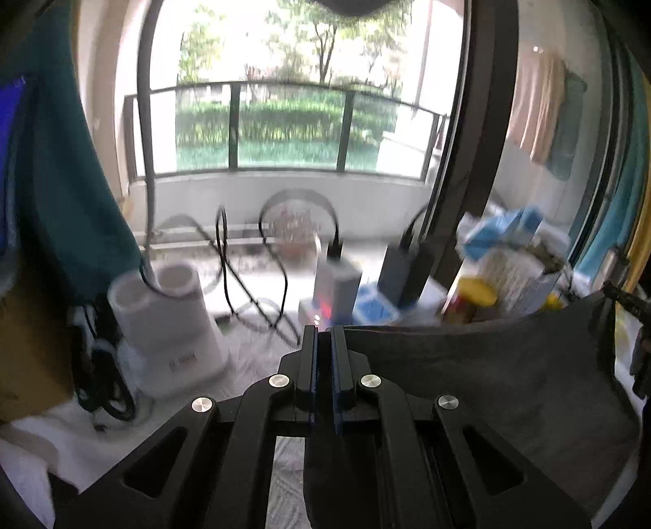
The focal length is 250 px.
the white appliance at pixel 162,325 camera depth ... 0.18 metres
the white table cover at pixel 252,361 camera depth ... 0.22 metres
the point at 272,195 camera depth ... 1.52 metres
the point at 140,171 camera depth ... 1.30 metres
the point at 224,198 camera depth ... 1.42 metres
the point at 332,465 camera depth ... 0.10 metres
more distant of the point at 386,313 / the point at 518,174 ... The point at 518,174
